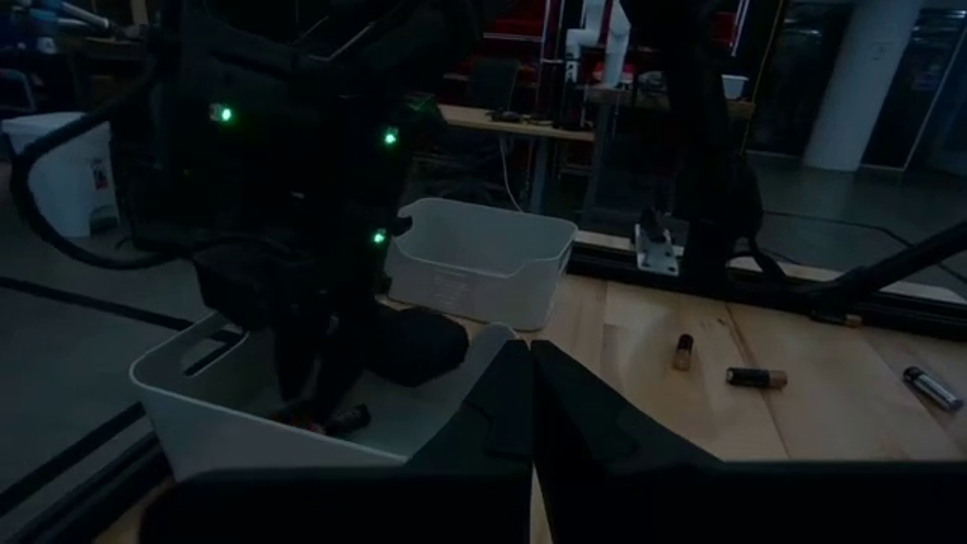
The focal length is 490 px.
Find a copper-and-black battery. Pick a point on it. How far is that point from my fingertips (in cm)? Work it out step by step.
Where the fingertips would meet: at (532, 362), depth ~ 11.0 cm
Copper-and-black battery: at (760, 378), depth ~ 42.9 cm
Forward = object depth - fingertip depth = 42.9 - 11.0 = 31.9 cm
Right of the fingertips ~ 23.1 cm
Down from the fingertips ~ 7.1 cm
Straight-line distance = sqrt(forward**2 + right**2 + down**2) = sqrt(31.9**2 + 23.1**2 + 7.1**2) = 40.0 cm
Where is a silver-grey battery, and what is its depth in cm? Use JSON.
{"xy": [917, 378], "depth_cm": 44.2}
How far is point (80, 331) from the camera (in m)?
1.873
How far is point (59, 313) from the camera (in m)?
1.972
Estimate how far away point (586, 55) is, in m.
2.439
